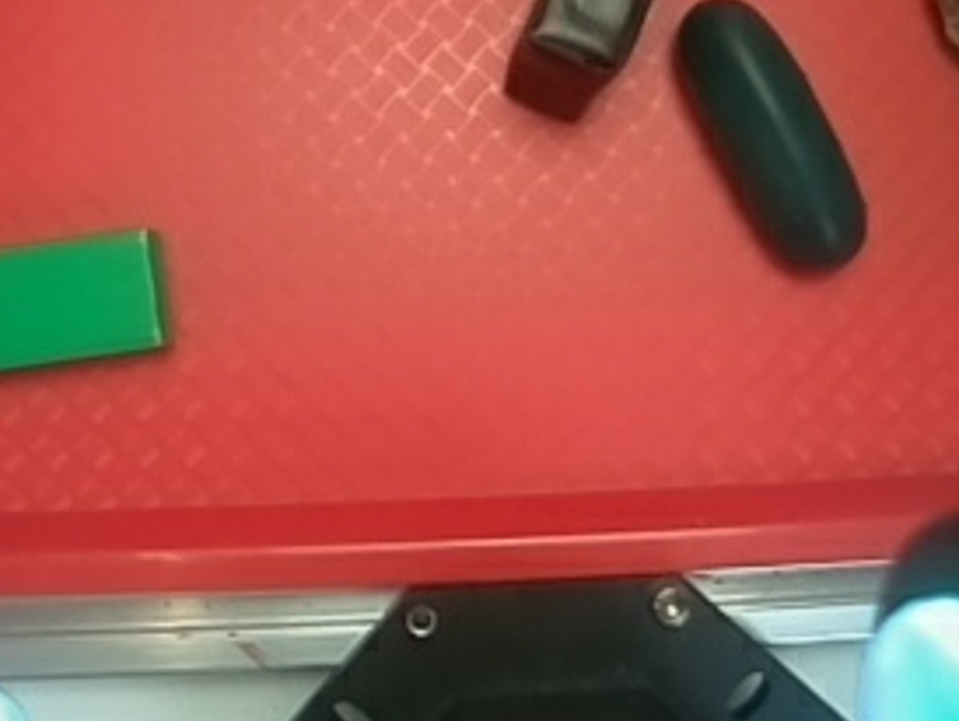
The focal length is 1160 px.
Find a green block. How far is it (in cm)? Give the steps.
Pixel: (15, 309)
Opposite edges: (30, 245), (47, 363)
Size in pixels = sqrt((47 - 30)^2 + (363 - 245)^2) = 119 px
Actual size: about 3.1 cm
Distance from the camera = focal length * actual size / size in pixels = 1160 * 3.1 / 119 = 30.2 cm
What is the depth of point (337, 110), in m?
0.311
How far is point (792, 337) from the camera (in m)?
0.307
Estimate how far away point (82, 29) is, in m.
0.311
